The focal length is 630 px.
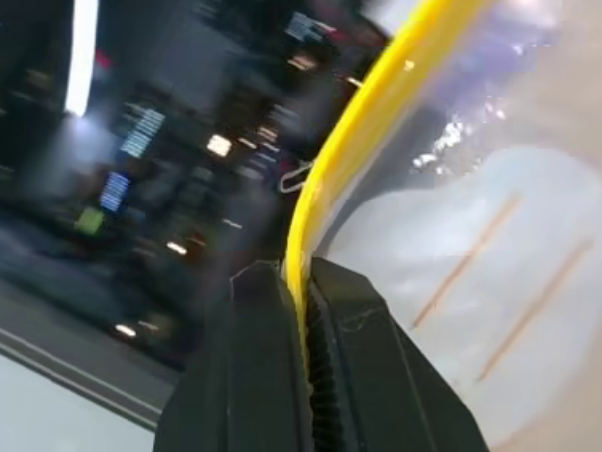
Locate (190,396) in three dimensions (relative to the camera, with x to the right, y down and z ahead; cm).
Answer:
(-1.2, 1.9, 6.8)

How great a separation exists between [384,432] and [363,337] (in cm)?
1.2

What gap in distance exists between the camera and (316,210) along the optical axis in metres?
0.086

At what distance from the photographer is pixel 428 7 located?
81 mm

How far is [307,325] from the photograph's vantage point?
83mm

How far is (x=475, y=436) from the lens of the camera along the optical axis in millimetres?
68

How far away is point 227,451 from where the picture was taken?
6.2cm

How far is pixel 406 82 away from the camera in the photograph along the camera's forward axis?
8.7cm

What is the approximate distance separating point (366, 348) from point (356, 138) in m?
0.030

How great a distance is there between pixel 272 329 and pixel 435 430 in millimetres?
21

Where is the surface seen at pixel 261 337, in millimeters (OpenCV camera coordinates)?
(-5, 13, 73)

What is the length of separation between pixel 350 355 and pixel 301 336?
0.040 feet

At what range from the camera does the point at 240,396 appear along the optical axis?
0.066 m

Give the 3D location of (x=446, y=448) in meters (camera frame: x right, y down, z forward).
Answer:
(0.015, 0.023, 0.066)

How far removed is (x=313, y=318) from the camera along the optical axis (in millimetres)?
81

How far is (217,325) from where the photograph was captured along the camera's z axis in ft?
0.246
